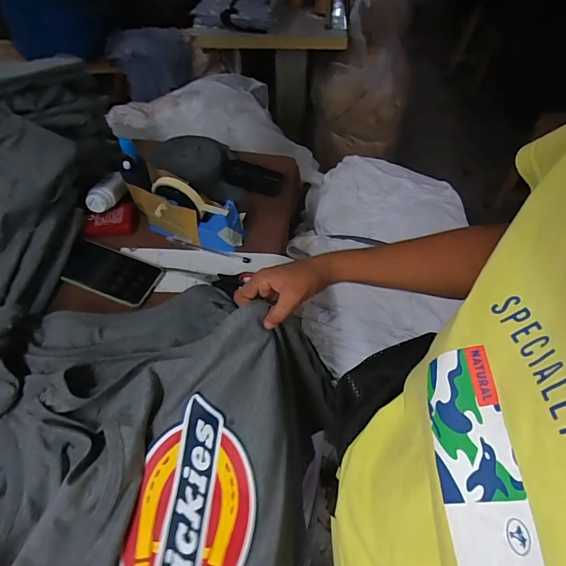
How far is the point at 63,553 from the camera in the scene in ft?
1.188

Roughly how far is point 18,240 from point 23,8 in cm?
164.3

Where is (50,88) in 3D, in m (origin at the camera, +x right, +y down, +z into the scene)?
(-0.351, -0.293, 0.556)

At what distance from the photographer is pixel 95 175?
704mm

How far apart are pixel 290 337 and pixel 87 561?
303 millimetres

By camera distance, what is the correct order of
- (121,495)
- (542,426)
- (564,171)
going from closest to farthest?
(542,426) → (564,171) → (121,495)

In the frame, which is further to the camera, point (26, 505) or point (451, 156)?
point (451, 156)

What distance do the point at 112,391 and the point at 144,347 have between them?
6.7 centimetres

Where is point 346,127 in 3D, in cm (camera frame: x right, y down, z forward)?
(21.2, -52.3, 124.2)

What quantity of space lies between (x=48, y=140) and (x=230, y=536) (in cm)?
53.8

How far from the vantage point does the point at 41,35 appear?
1620mm

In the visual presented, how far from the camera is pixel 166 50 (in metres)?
1.575

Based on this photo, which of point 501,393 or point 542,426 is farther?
point 501,393

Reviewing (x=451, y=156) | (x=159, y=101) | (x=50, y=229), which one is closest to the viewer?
(x=50, y=229)

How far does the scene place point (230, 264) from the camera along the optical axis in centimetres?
59.0

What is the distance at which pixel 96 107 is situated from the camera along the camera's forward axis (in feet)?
2.047

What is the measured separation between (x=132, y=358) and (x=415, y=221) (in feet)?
2.074

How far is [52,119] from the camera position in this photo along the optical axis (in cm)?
55.3

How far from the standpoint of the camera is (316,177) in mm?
845

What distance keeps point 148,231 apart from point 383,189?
0.512 m

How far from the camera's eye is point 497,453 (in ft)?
0.601

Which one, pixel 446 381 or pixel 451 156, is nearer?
pixel 446 381

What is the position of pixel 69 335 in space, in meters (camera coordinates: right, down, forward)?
(-0.272, 0.067, 0.470)
